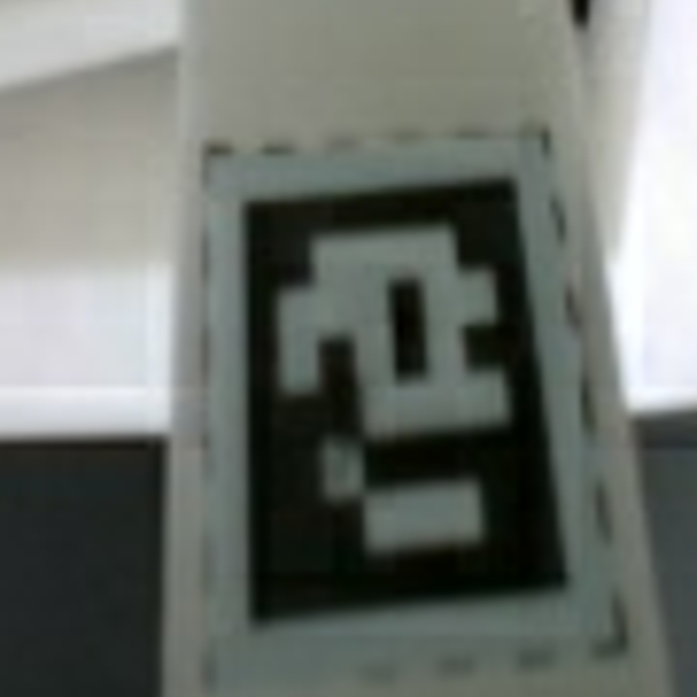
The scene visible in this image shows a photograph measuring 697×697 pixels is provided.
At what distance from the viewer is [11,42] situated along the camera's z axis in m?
0.172

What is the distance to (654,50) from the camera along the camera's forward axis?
0.533 ft

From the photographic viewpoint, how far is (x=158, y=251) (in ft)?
0.579

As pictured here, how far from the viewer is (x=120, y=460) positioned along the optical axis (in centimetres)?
23.9

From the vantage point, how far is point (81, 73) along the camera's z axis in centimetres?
18.1

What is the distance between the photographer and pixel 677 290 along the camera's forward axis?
0.594 feet

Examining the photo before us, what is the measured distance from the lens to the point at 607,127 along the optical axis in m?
0.174
